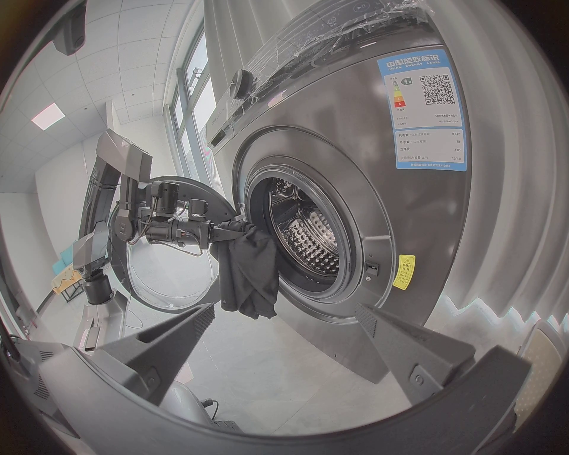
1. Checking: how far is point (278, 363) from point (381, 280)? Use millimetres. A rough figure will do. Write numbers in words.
five hundred twenty-six millimetres
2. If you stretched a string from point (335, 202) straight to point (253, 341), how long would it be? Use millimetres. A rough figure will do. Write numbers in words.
six hundred fifty-five millimetres
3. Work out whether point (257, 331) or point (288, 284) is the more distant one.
point (257, 331)
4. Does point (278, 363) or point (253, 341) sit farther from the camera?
point (253, 341)
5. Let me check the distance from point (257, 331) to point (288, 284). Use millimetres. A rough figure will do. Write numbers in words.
three hundred sixty-seven millimetres
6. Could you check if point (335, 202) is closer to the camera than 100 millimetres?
no
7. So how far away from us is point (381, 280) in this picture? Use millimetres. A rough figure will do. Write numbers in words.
one hundred eighty-eight millimetres
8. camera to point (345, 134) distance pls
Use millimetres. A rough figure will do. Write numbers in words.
one hundred forty-six millimetres
